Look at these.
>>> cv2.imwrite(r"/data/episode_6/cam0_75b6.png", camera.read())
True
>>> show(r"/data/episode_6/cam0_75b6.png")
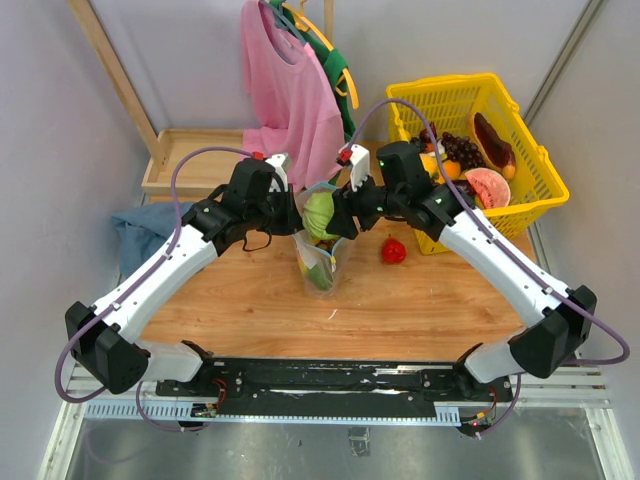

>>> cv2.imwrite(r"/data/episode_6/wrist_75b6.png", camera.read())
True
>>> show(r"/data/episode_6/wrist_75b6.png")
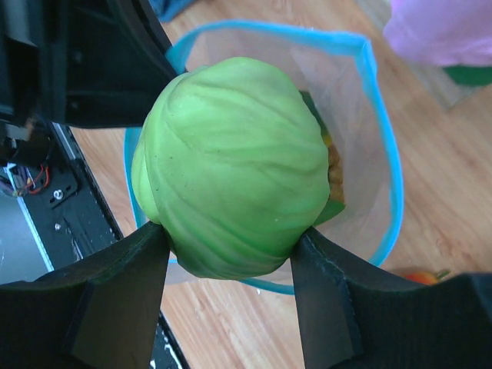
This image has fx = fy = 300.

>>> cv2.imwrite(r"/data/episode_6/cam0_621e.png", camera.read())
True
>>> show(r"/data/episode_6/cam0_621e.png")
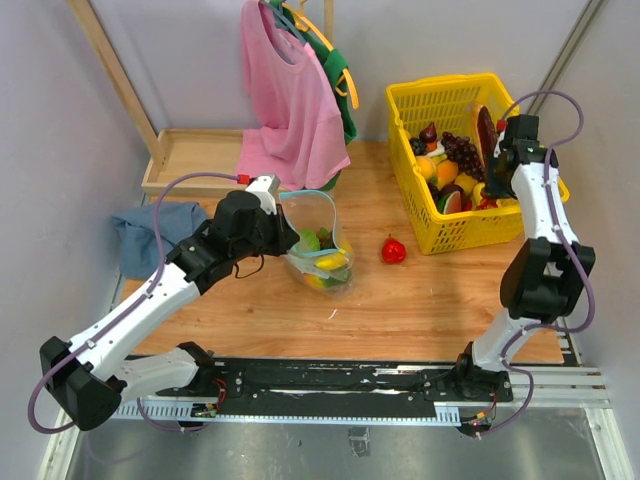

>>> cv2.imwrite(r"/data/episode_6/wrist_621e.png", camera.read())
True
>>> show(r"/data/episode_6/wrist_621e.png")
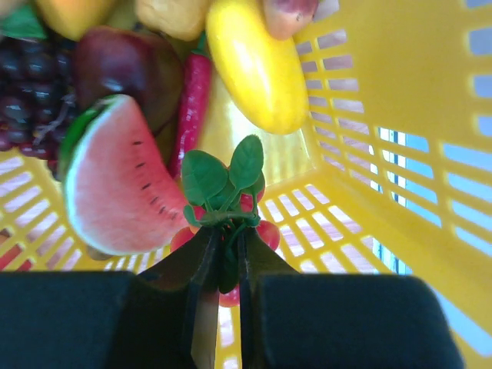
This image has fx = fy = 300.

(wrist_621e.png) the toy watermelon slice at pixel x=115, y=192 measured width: 7.5 centimeters
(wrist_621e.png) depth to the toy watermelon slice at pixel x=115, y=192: 20.7 centimeters
